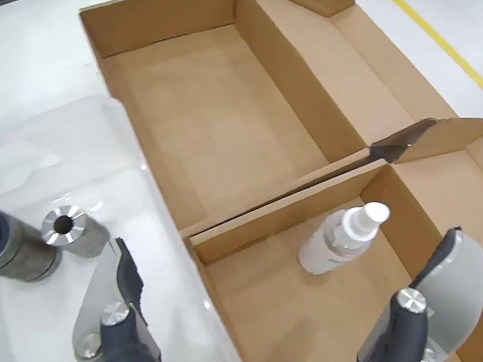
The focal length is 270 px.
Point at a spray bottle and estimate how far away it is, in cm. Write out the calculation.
Location: (342, 239)
Opposite edges: (333, 213), (356, 258)
Size in the image = √((356 - 333)² + (258 - 213)²) = 51 px
Physical size ≈ 3.9 cm
Distance = focal length × physical size / size in the image = 270 × 3.9 / 51 = 20.6 cm
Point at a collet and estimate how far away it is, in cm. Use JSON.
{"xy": [72, 227], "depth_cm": 23.0}
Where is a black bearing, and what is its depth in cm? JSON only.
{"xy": [4, 246], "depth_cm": 20.1}
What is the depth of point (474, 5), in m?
1.684
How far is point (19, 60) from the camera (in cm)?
34.6
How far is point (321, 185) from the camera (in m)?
0.251
